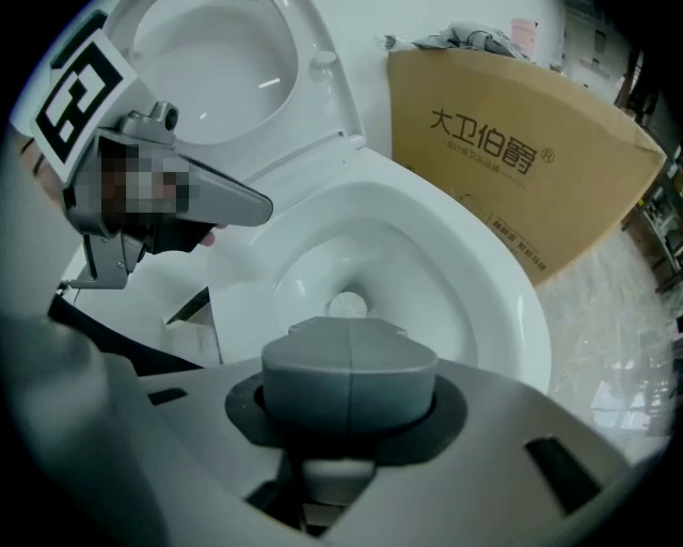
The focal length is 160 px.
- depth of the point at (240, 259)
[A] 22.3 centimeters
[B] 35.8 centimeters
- A
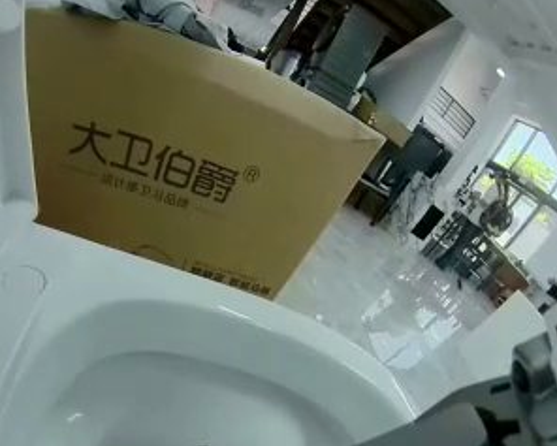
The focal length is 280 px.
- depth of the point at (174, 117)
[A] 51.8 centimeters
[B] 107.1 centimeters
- A
